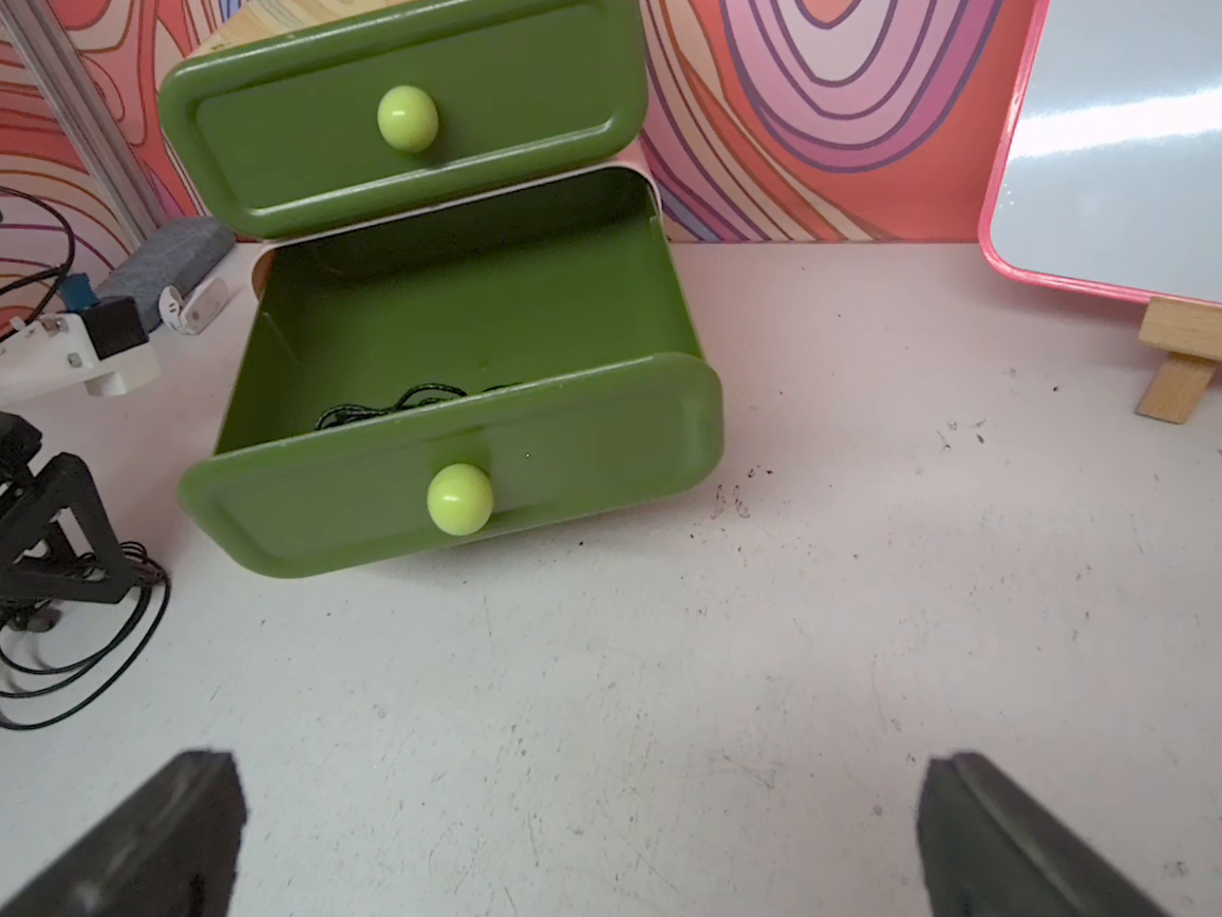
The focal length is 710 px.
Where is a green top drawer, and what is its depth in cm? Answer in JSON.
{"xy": [517, 51], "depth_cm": 29.8}
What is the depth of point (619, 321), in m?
0.36
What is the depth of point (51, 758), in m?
0.33
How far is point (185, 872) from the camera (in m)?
0.08
